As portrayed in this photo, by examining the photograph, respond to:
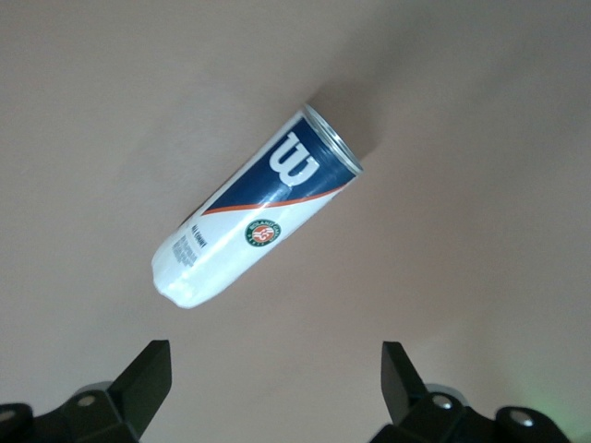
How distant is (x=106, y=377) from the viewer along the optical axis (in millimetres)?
466

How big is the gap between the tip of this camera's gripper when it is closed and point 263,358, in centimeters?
30.7

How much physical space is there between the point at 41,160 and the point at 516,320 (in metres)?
0.545

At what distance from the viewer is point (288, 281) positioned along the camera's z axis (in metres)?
0.401

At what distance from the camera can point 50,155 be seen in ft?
1.123

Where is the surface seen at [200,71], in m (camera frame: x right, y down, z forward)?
(-0.085, -0.134, 0.310)

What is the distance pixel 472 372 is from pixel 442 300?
128 mm

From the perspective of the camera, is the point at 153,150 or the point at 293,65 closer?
the point at 293,65

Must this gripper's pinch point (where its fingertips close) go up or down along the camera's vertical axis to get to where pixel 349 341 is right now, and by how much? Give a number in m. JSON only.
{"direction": "down", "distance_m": 0.080}

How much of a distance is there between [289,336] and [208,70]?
0.305 metres

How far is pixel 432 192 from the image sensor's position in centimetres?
35.5

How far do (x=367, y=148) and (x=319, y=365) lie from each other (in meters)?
0.279

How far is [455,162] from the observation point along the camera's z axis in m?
0.342

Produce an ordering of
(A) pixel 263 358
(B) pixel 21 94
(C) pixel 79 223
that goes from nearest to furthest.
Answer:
1. (B) pixel 21 94
2. (C) pixel 79 223
3. (A) pixel 263 358

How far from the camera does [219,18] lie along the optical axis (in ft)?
0.960

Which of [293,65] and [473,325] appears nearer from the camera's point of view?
[293,65]

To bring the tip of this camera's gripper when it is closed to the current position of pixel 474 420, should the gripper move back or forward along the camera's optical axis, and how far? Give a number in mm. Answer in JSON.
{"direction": "back", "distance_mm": 61}

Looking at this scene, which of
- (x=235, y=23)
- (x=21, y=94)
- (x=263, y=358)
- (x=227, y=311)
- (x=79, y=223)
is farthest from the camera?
(x=263, y=358)

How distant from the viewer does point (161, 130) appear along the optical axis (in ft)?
1.089

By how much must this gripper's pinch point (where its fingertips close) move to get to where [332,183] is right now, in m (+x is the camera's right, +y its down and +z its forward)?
(0.037, -0.095, 0.116)

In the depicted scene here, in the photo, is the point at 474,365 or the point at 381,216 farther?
the point at 474,365

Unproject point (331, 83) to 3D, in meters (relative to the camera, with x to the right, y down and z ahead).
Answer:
(0.029, -0.125, 0.313)

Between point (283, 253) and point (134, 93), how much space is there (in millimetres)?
208

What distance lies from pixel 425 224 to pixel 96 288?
372 millimetres

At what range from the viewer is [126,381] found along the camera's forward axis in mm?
117

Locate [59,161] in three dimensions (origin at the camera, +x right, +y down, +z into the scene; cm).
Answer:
(-23.2, -6.3, 34.5)

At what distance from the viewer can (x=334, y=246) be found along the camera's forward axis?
1.252ft
